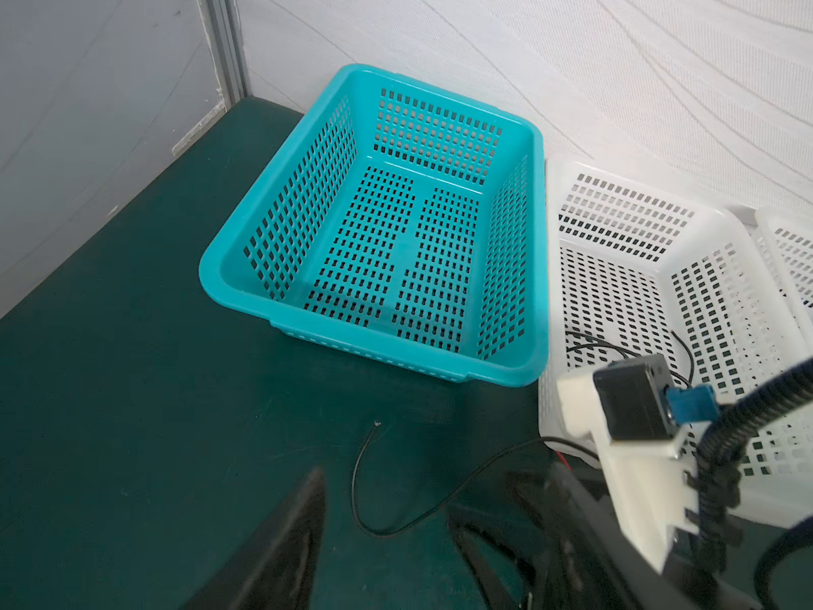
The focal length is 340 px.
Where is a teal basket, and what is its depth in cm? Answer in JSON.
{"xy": [379, 244], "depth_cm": 41.7}
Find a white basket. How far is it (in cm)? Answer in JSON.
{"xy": [657, 268], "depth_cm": 49.6}
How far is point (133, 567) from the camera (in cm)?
22.8
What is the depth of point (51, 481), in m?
0.242
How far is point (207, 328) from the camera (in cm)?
32.2
